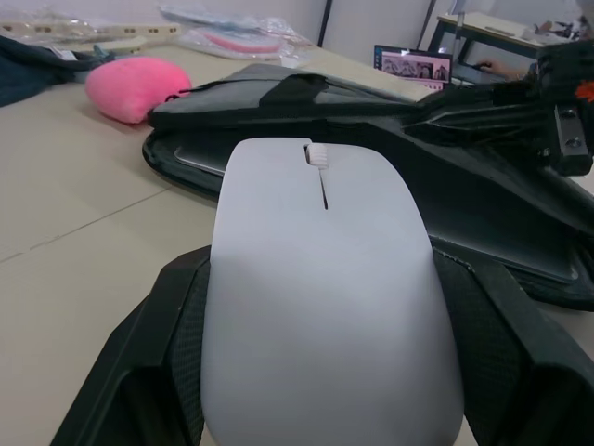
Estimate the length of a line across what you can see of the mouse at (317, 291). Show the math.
Real size ≈ 5.2 cm
Opposite edges: (207, 291), (442, 291)
Size in pixels = 442 − 207 = 235 px
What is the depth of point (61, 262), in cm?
22.1
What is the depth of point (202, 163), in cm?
28.4
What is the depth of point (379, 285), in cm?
8.0
